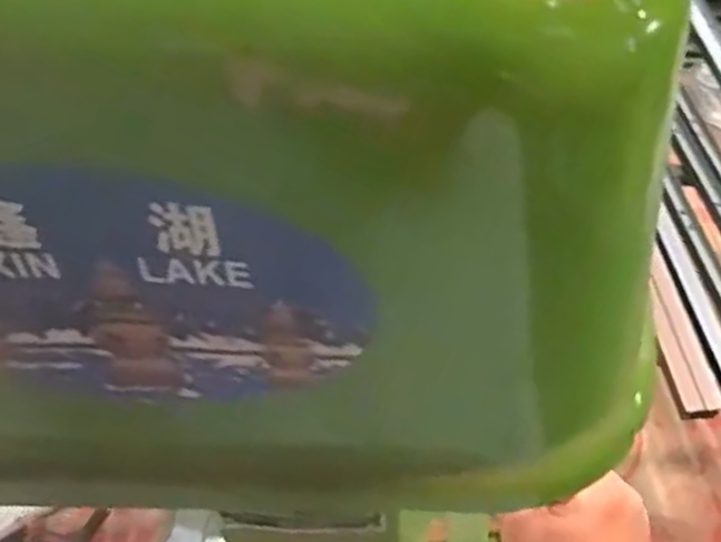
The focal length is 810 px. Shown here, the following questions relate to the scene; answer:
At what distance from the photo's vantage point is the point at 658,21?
0.12m

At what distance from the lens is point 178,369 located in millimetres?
146

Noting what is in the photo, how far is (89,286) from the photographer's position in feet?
0.44

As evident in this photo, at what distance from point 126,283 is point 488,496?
80mm

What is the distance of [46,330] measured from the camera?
0.14 m

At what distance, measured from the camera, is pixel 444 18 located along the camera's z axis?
0.10m

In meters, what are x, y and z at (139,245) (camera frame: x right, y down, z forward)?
(-0.032, -0.003, 0.126)

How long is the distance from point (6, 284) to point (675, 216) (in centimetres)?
78.8

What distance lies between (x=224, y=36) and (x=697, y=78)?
3.911 ft

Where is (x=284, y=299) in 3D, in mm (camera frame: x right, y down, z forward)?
(-12, 5, 133)

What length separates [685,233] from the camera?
801 mm

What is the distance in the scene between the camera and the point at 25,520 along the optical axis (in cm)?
83.1

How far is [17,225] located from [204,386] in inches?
1.64

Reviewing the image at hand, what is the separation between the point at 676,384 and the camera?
70.1 cm

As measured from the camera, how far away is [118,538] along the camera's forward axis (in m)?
0.83

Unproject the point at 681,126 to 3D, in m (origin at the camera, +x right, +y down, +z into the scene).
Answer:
(0.363, -0.162, 0.895)
